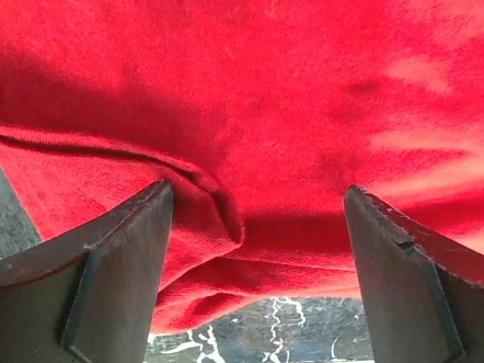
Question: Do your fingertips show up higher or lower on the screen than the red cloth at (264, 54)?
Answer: lower

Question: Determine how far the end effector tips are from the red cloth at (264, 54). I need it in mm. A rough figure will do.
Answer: 49mm

